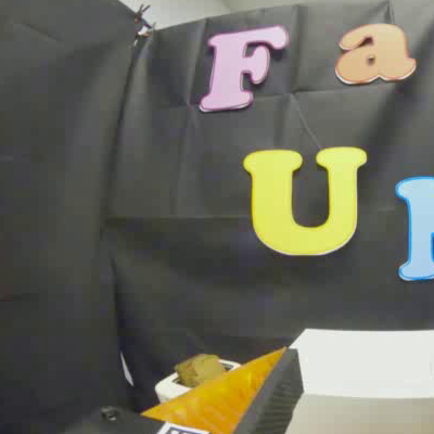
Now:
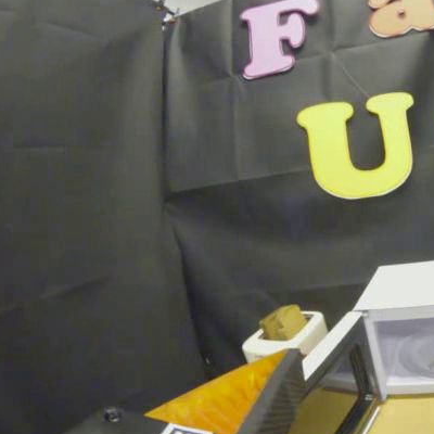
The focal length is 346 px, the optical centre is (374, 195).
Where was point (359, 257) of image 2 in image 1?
[291, 312]
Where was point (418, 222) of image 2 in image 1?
[356, 286]
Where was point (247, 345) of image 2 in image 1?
[161, 387]
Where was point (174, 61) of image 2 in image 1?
[137, 80]
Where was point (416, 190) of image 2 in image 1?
[357, 253]
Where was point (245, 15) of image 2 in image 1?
[213, 41]
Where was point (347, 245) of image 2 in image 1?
[280, 299]
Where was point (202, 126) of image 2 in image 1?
[151, 155]
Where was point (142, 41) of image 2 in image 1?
[110, 54]
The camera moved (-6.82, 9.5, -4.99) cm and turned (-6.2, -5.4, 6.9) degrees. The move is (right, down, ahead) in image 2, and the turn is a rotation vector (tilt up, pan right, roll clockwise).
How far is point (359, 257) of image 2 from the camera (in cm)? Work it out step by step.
In image 1: (291, 312)
Lens distortion: too large to triangulate
Estimated depth ~ 102.0 cm
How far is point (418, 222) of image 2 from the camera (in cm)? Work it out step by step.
In image 1: (356, 286)
Lens distortion: too large to triangulate
Estimated depth ~ 101.4 cm
